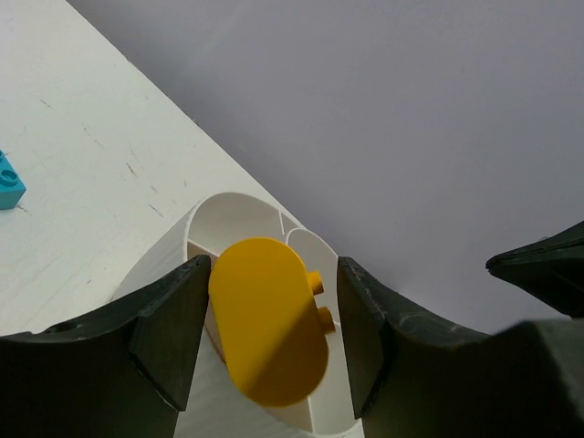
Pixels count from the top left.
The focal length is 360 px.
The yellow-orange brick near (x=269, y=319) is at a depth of 5.4 in.
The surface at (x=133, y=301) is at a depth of 3.7 in.
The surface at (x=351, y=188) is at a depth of 21.7 in.
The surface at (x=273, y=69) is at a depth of 18.6 in.
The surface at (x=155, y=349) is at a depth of 3.5 in.
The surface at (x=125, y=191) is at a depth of 11.5 in.
